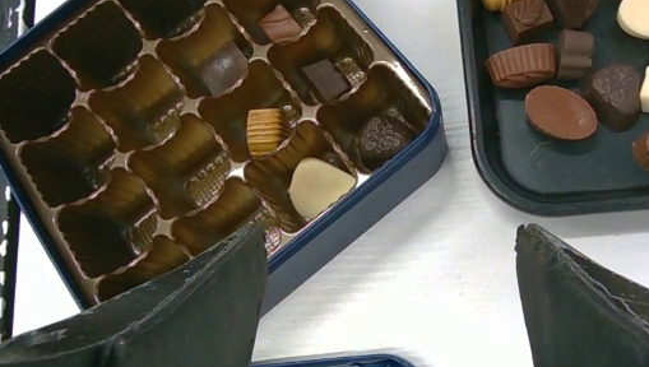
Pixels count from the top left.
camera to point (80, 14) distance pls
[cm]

30.8 cm.

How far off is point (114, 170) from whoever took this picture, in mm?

Roughly 282 mm.

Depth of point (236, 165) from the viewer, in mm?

It's about 301 mm away.

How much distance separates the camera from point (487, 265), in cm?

Close to 27.2 cm.

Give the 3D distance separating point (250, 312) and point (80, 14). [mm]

Just about 240 mm.

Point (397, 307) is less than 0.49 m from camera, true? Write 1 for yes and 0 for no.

1

